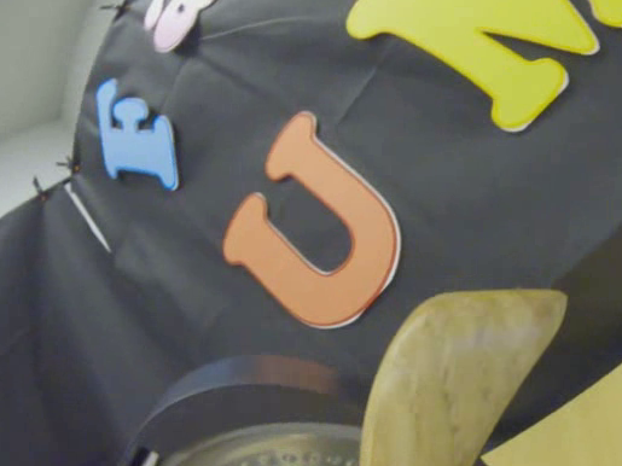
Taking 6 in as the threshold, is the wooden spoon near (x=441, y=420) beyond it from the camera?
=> no
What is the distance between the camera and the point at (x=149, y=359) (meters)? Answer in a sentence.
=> Relative to the camera, the point at (x=149, y=359) sits at a depth of 0.785 m.
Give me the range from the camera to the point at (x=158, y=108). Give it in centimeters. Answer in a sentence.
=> The point at (x=158, y=108) has a depth from the camera of 73.9 cm.
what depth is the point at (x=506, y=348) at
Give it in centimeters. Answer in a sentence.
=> From where the picture was taken, the point at (x=506, y=348) is about 6.7 cm away.
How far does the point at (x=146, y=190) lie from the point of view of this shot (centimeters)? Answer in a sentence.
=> The point at (x=146, y=190) lies at roughly 82.1 cm from the camera.
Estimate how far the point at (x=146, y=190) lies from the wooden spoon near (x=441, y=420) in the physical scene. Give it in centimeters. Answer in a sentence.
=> The wooden spoon near (x=441, y=420) and the point at (x=146, y=190) are 86.5 cm apart.
